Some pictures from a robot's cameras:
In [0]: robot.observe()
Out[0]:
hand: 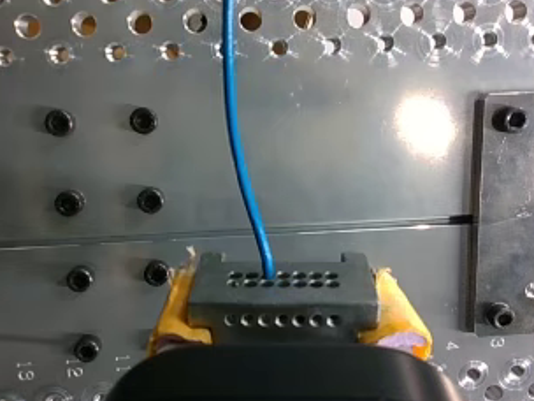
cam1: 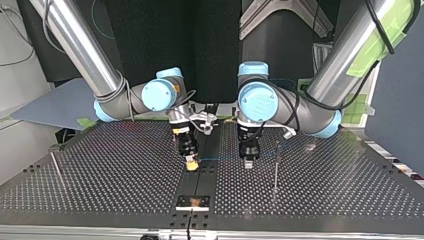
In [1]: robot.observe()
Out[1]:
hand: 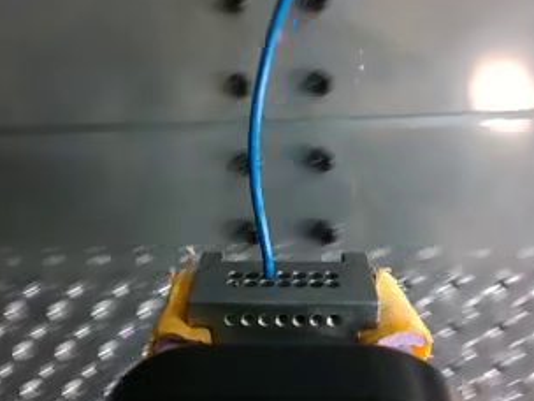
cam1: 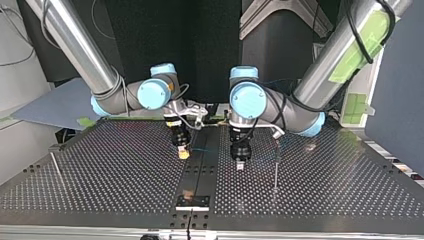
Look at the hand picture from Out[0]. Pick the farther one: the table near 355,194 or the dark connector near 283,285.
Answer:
Checking the table near 355,194 against the dark connector near 283,285, the farther from the camera turns out to be the table.
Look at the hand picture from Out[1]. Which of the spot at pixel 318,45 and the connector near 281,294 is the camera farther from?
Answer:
Between the spot at pixel 318,45 and the connector near 281,294, the greater distance from the camera belongs to the spot at pixel 318,45.
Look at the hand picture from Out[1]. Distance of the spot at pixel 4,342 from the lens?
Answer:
The spot at pixel 4,342 appears at a camera distance of 24 centimeters.
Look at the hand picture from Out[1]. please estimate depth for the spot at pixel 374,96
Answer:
The range from the camera to the spot at pixel 374,96 is 20 centimeters.
